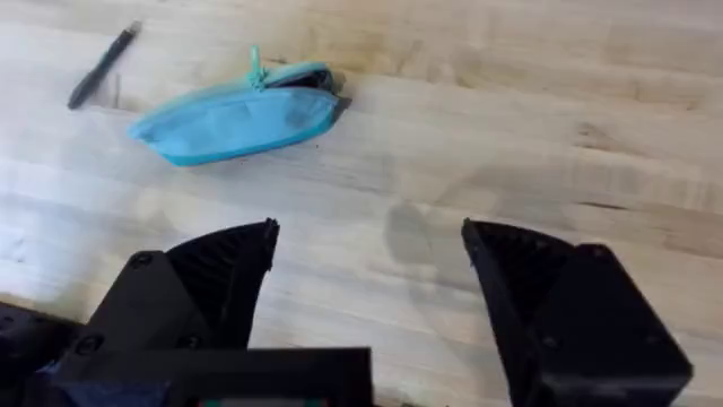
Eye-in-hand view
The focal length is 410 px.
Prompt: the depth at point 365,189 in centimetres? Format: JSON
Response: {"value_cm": 49.2}

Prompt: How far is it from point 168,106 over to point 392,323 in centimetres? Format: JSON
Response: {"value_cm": 34.6}

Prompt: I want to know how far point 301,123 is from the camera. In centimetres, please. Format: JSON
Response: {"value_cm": 46.1}

